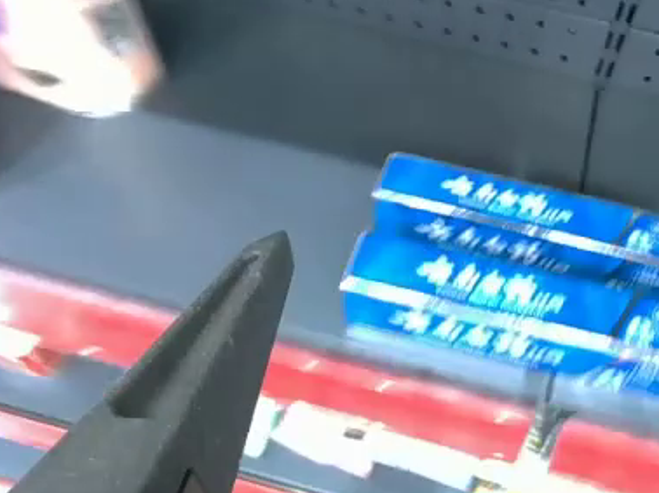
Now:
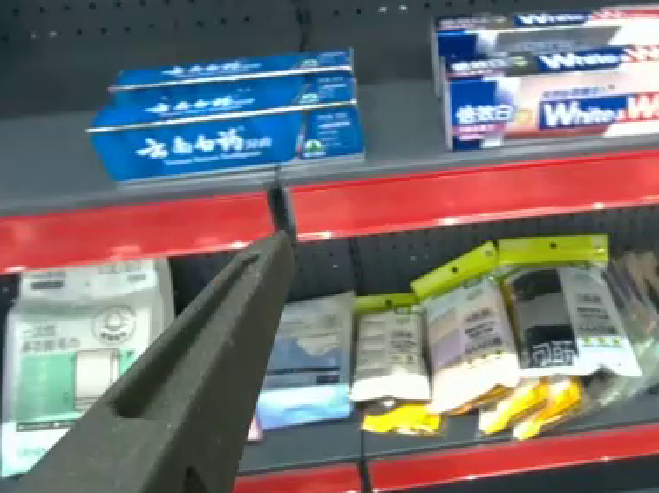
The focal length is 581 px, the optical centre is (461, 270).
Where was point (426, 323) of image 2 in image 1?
hidden
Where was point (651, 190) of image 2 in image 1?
out of view
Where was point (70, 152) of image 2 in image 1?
[294, 232]
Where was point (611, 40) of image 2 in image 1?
out of view
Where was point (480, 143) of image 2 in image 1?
out of view
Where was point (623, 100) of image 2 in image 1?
out of view
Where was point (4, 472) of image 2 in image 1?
hidden
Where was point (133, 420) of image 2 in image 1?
on the gripper
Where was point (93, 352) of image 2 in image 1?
hidden
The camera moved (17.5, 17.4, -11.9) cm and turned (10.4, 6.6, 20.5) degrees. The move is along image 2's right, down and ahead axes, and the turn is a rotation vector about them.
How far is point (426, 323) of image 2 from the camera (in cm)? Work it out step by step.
In image 1: hidden, so can't triangulate
Depth by eye: about 79.9 cm
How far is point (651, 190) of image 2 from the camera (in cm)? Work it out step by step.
In image 1: out of view, so can't triangulate
Depth by eye: about 42.3 cm
